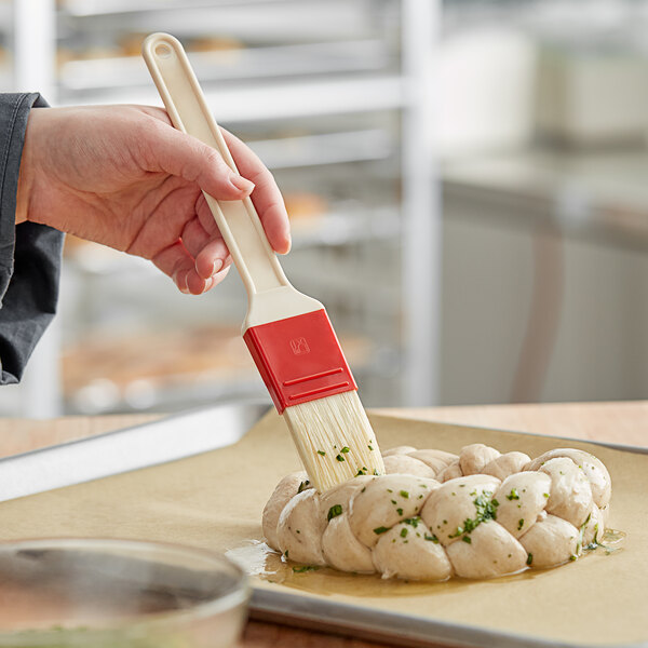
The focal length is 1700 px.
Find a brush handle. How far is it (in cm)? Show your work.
Location: (226, 213)
Endpoints: (154, 34), (282, 316)
Size in the image = √((282 − 154)² + (316 − 34)²) = 310 px
Real size ≈ 14.2 cm
Distance = focal length × real size / size in the image = 1700 × 14.2 / 310 = 77.9 cm
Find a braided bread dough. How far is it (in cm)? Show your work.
Location: (444, 515)
Endpoints: (262, 525), (609, 499)
Size in the image = √((609 − 262)² + (525 − 499)²) = 348 px
Real size ≈ 14.0 cm
Distance = focal length × real size / size in the image = 1700 × 14.0 / 348 = 68.4 cm
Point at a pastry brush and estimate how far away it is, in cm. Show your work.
Location: (275, 306)
Endpoints: (156, 34), (350, 477)
Size in the image = √((350 − 156)² + (477 − 34)²) = 484 px
Real size ≈ 20.8 cm
Distance = focal length × real size / size in the image = 1700 × 20.8 / 484 = 73.1 cm
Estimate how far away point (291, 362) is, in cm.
72.4
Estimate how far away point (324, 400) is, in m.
0.723
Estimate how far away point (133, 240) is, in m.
0.891
